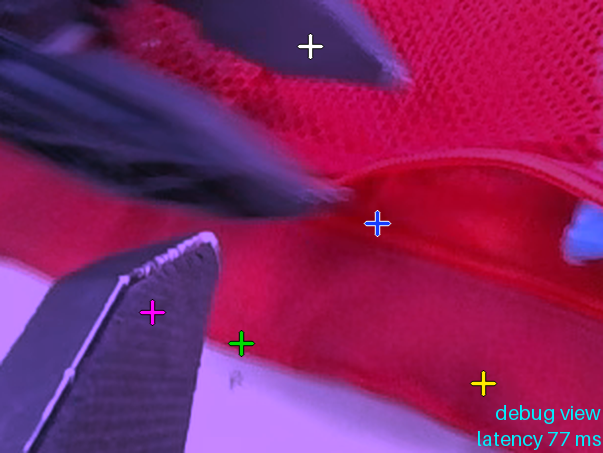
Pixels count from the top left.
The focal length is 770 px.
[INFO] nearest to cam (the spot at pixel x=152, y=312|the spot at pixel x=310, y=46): the spot at pixel x=152, y=312
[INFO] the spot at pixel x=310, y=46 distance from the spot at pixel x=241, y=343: 7.0 cm
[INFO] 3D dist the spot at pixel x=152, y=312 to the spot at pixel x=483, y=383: 9.8 cm
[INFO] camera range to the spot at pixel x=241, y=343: 18.0 cm
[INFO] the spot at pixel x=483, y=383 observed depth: 16.0 cm
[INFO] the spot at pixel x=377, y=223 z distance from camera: 18.4 cm
